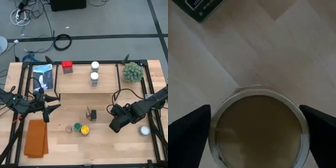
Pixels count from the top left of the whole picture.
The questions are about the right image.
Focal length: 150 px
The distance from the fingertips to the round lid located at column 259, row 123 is 1in.
